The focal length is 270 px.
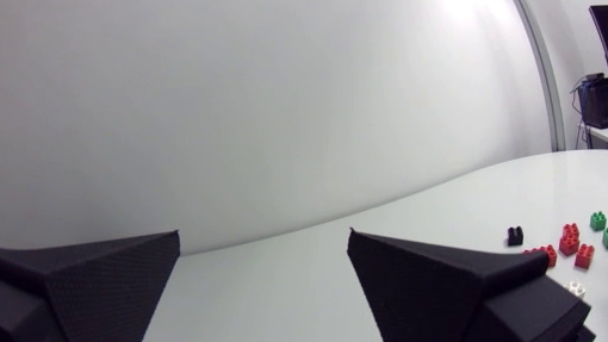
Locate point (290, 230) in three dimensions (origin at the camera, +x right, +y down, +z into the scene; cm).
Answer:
(-3.9, 17.8, 80.0)

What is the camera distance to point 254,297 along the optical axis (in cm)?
46.2

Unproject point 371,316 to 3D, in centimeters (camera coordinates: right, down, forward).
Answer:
(10.3, 20.5, 34.0)

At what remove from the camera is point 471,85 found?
857 mm

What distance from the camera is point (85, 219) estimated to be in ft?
2.250

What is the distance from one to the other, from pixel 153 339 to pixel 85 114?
0.721 metres

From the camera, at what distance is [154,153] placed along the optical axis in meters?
0.706

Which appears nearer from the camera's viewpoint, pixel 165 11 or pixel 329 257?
pixel 329 257

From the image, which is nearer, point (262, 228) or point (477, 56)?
point (262, 228)

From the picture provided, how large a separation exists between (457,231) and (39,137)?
4.228ft

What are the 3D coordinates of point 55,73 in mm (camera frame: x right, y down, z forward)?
(-850, -350, 598)

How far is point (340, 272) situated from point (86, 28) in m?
1.054

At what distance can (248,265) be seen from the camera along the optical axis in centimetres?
61.7

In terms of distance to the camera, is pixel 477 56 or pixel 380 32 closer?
pixel 380 32

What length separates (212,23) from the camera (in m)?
0.688

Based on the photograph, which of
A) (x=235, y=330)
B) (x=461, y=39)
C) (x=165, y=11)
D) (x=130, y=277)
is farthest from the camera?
(x=461, y=39)

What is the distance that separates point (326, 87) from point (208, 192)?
18.16 inches

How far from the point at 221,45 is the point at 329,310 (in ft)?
2.359

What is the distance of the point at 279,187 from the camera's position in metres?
0.780

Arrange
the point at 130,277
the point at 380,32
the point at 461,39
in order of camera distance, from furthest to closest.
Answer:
the point at 461,39 > the point at 380,32 > the point at 130,277

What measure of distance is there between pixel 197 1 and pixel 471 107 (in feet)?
3.334

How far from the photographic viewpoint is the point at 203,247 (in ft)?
2.504

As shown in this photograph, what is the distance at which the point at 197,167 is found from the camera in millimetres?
733
